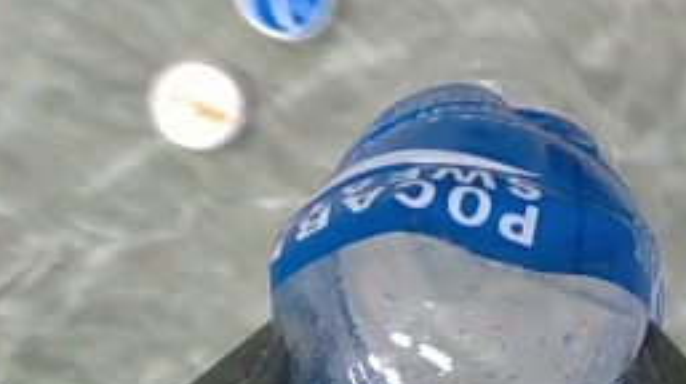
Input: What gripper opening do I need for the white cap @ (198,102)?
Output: 32 mm
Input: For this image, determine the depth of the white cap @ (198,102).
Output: 355 mm
